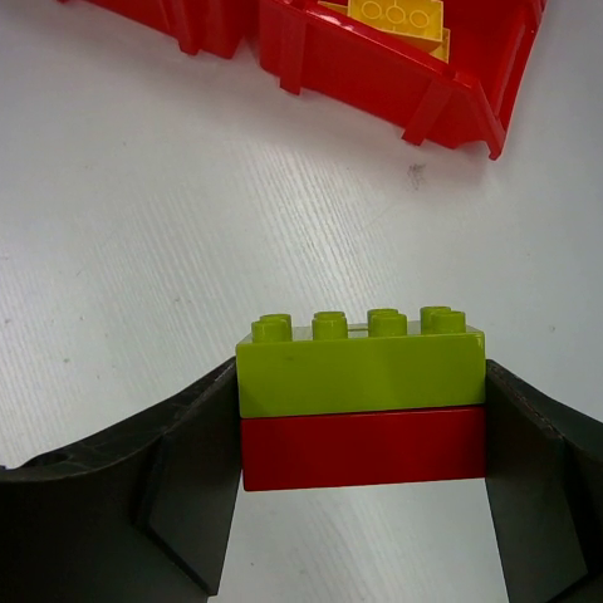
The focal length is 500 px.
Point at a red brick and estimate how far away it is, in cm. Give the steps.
Pixel: (362, 449)
Edge pixels: (242, 456), (484, 441)
Size in pixels = √((484 − 242)² + (456 − 441)²) = 242 px
True size ≈ 6.2 cm
Distance from the camera = focal length × true size ÷ size in pixels = 500 × 6.2 ÷ 242 = 12.8 cm
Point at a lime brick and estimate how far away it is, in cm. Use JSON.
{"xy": [362, 369], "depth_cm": 12.3}
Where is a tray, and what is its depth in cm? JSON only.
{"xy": [378, 69], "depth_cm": 28.6}
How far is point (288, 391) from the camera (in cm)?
12.3
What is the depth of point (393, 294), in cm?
31.9
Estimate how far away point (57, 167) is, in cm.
29.7
